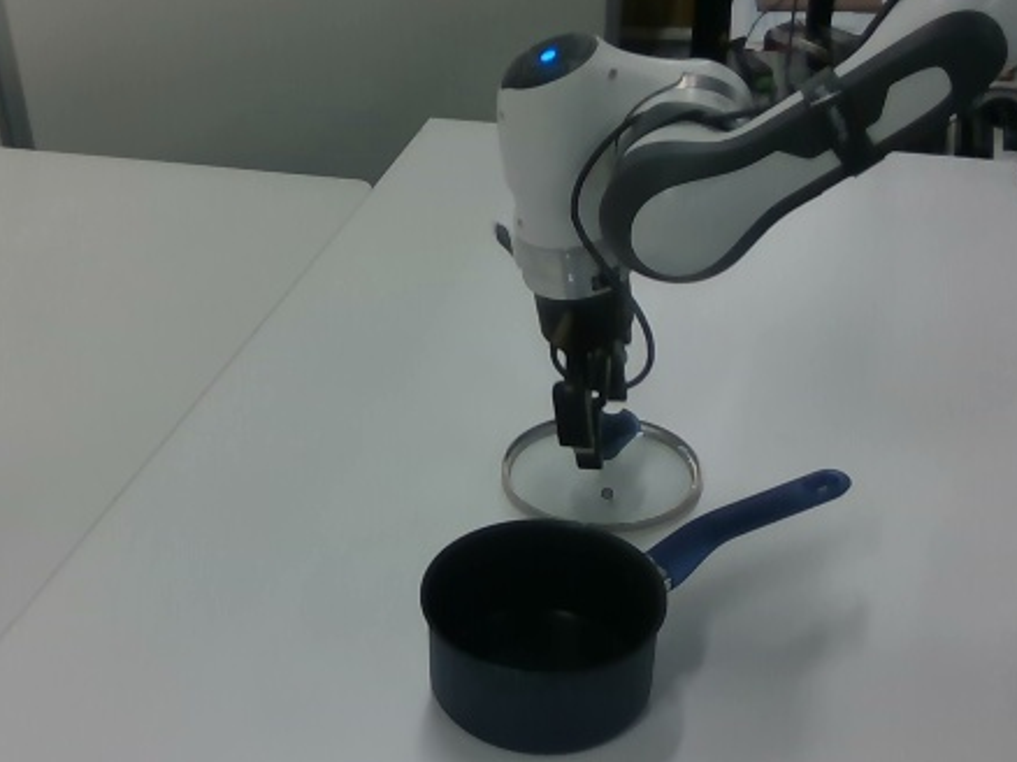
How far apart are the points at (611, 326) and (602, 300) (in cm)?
2.7
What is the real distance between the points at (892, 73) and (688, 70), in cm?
16.6
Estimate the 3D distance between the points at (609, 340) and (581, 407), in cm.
5.6
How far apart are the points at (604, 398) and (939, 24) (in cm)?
38.9
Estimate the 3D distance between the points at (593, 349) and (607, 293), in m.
0.046
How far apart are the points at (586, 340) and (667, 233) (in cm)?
19.4
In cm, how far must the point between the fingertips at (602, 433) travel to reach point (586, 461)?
5.6
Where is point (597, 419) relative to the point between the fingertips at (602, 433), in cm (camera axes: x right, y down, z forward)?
-1.6, -0.8, -6.8
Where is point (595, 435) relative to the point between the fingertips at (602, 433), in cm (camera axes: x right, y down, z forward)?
-1.8, 0.5, -6.8
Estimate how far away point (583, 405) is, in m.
1.103
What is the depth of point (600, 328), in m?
1.093
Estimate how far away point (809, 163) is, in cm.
88.3
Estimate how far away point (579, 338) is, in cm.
110.0
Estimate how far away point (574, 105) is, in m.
0.966
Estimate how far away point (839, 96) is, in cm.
85.8
